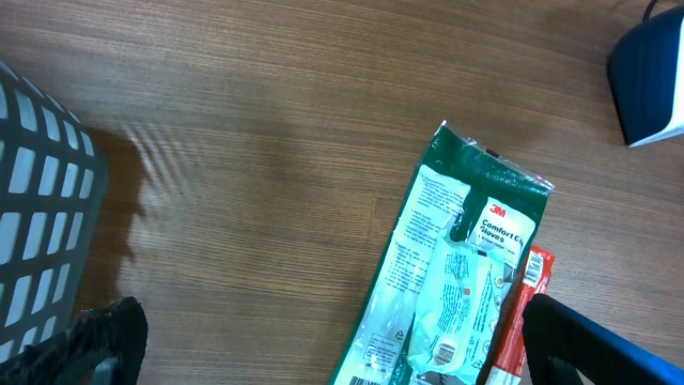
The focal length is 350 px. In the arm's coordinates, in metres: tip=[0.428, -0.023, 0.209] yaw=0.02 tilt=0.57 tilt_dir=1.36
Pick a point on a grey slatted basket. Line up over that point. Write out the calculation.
Grey slatted basket: pixel (53, 164)
Going straight down, the gripper lands at: (305, 255)
Gap right in the image ≈ -0.154 m
Gap up in the image ≈ 0.060 m
Image right, in the arm's axes = (cos(yaw), sin(yaw)) = (cos(0.02), sin(0.02)) = (1.000, 0.020)
Image up, in the arm's axes = (-sin(yaw), cos(yaw)) = (-0.020, 1.000)
Move = gap right × image right + gap up × image up = -0.154 × (1.000, 0.020) + 0.060 × (-0.020, 1.000) = (-0.155, 0.057) m
Goal = tip + move = (0.428, -0.023) + (-0.155, 0.057) = (0.273, 0.034) m
Length of the move = √((-0.155)² + 0.057²) = 0.165 m
Already lined up (within 0.02 m)? 0.165 ≥ 0.02, so no
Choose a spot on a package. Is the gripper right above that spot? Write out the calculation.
Package: pixel (464, 178)
Going straight down, the gripper lands at: (305, 255)
Gap right in the image ≈ 0.146 m
Gap up in the image ≈ 0.072 m
Image right, in the arm's axes = (cos(yaw), sin(yaw)) = (cos(0.02), sin(0.02)) = (1.000, 0.020)
Image up, in the arm's axes = (-sin(yaw), cos(yaw)) = (-0.020, 1.000)
Move = gap right × image right + gap up × image up = 0.146 × (1.000, 0.020) + 0.072 × (-0.020, 1.000) = (0.145, 0.075) m
Goal = tip + move = (0.428, -0.023) + (0.145, 0.075) = (0.573, 0.052) m
Length of the move = √(0.145² + 0.075²) = 0.163 m
Lined up (within 0.02 m)? 0.163 ≥ 0.02, so no
